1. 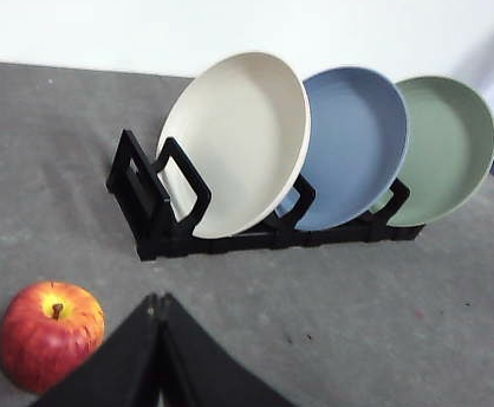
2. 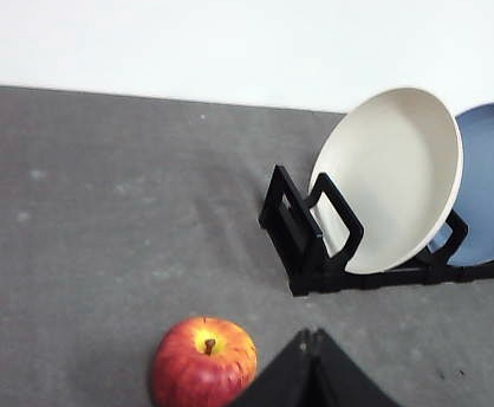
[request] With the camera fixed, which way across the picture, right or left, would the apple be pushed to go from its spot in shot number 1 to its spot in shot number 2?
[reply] right
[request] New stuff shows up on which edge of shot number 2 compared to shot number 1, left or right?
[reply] left
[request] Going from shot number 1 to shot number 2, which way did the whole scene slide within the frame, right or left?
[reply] right
